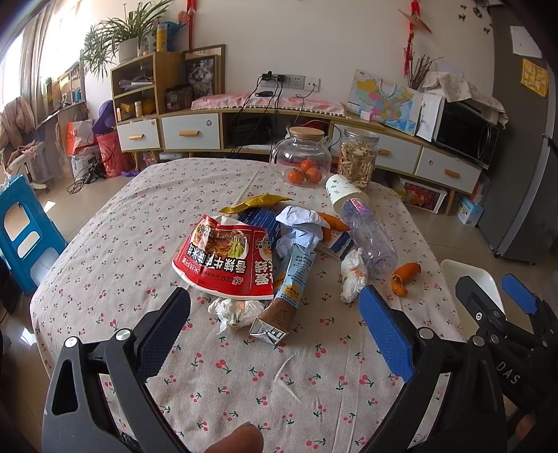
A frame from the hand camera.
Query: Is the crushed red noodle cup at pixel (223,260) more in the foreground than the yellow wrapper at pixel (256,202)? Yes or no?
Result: yes
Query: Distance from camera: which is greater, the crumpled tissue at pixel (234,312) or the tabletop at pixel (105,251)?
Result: the tabletop
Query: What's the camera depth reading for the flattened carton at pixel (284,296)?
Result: 20.8 centimetres
